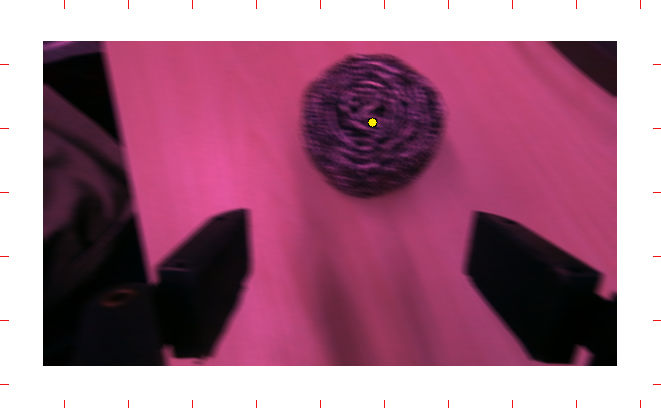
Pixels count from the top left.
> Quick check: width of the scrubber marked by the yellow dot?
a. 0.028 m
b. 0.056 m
b
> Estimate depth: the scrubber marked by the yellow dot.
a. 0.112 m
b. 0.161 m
a
